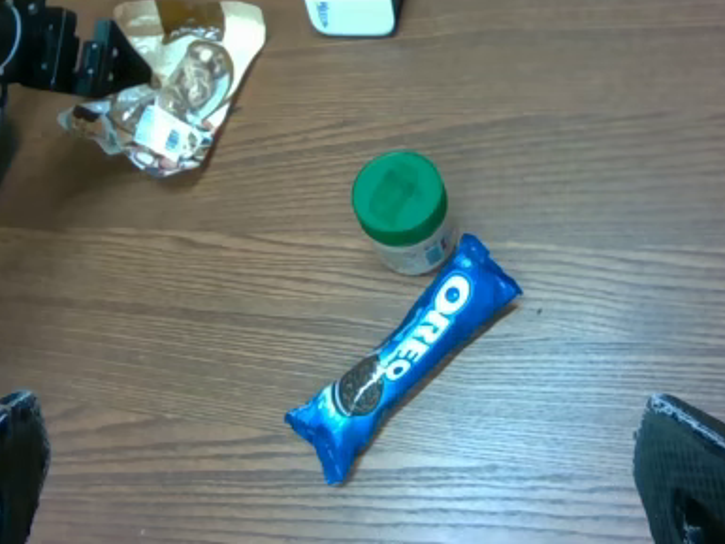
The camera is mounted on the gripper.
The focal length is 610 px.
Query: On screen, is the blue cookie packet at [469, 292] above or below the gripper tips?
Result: Above.
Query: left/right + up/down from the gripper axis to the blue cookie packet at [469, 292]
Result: 91 mm to the right and 164 mm down.
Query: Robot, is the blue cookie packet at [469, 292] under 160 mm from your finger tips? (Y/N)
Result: N.
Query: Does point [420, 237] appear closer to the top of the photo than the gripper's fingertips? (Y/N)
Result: Y.
